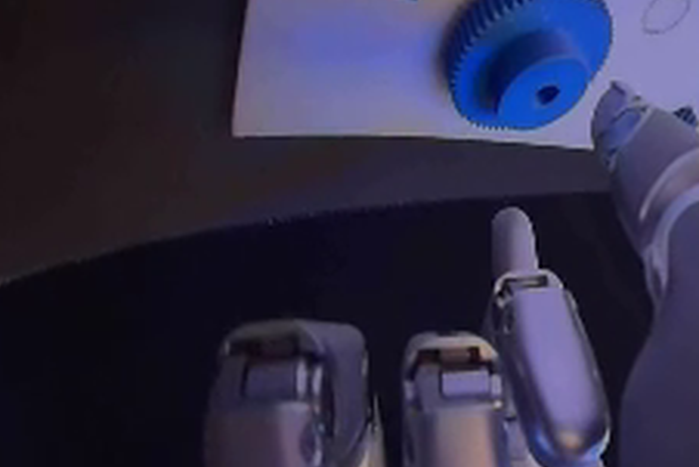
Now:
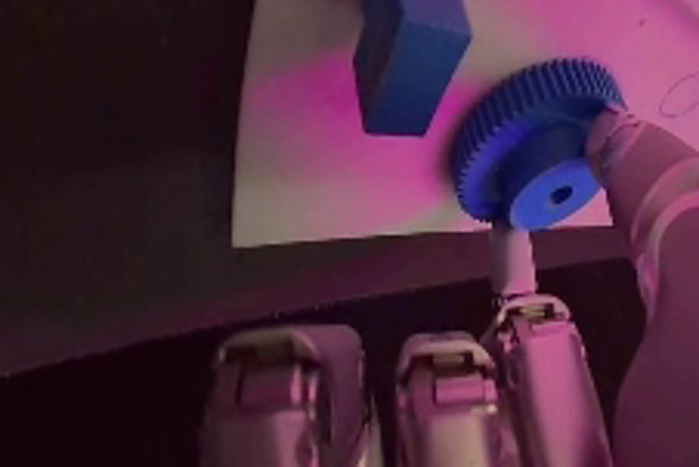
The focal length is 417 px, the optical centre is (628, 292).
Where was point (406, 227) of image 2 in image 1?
[399, 127]
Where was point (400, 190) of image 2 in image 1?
[396, 83]
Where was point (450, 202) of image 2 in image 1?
[444, 99]
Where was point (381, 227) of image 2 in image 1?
[375, 125]
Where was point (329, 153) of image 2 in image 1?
[330, 39]
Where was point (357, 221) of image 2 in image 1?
[352, 116]
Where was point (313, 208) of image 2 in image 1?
[312, 99]
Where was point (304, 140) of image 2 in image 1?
[308, 24]
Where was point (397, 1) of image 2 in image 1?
out of view
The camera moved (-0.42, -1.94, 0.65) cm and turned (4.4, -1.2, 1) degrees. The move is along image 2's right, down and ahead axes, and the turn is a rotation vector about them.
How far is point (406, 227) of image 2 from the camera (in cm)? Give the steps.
In image 1: (399, 127)
Lens distortion: too large to triangulate
Depth by eye: about 14.5 cm
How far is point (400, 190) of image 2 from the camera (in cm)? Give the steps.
In image 1: (396, 83)
Lens distortion: too large to triangulate
Depth by eye: about 12.5 cm
